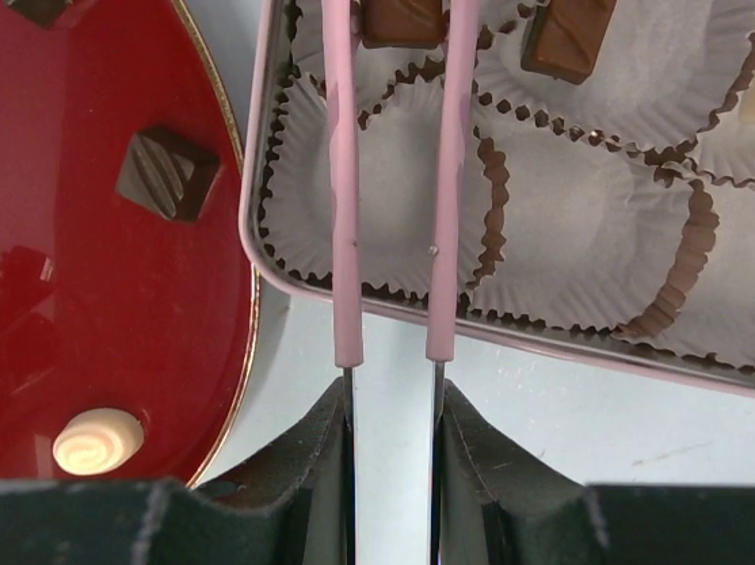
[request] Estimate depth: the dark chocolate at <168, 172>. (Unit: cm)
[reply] 17.7 cm
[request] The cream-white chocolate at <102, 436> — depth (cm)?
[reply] 21.9 cm
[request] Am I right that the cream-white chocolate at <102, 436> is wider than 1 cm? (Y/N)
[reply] Y
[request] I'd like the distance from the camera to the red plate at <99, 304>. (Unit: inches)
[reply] 8.4 in
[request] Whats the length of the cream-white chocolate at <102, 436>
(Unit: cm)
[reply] 3.7 cm
